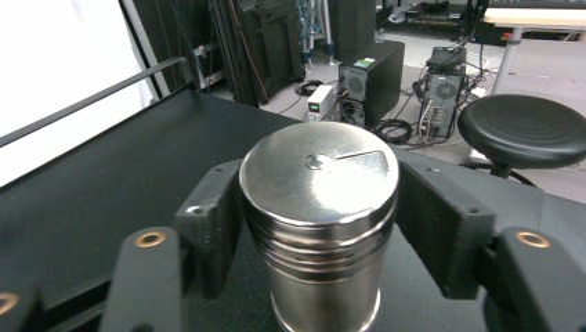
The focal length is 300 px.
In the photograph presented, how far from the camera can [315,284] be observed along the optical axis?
0.235 feet

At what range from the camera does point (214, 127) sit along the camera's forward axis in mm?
247

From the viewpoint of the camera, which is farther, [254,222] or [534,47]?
[534,47]

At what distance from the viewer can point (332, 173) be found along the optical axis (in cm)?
7.0

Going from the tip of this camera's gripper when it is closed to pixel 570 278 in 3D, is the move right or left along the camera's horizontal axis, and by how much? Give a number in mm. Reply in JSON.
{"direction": "right", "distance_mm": 39}

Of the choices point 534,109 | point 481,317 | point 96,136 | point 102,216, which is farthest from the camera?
point 534,109

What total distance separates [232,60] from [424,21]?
186.8 centimetres

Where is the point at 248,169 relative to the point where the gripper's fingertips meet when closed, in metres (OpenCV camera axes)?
(-0.020, -0.005, -0.038)

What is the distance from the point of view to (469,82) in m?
1.559

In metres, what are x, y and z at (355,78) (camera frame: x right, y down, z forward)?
(0.296, -0.408, 1.409)

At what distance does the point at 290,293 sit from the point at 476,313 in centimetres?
8.8

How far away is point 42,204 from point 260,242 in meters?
0.203

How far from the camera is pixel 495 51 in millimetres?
2136

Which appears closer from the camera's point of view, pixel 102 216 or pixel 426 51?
pixel 102 216

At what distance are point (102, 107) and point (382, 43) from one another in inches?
57.84

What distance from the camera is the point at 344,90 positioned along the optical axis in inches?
58.91

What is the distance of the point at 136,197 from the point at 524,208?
225mm

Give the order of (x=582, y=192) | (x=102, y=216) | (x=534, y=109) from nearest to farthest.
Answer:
(x=102, y=216) → (x=534, y=109) → (x=582, y=192)

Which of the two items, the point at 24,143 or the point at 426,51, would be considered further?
the point at 426,51

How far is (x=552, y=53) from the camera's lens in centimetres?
119.6

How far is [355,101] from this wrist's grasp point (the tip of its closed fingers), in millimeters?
1439

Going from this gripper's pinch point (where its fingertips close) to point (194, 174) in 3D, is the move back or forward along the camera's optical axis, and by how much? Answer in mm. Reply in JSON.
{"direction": "forward", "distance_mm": 92}

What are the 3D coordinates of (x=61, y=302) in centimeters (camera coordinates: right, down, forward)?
(-4.4, 2.6, 5.7)

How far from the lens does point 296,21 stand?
6.165ft

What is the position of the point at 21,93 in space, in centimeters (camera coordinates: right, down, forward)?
(-114.3, -30.2, 125.7)

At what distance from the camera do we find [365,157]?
0.243 feet
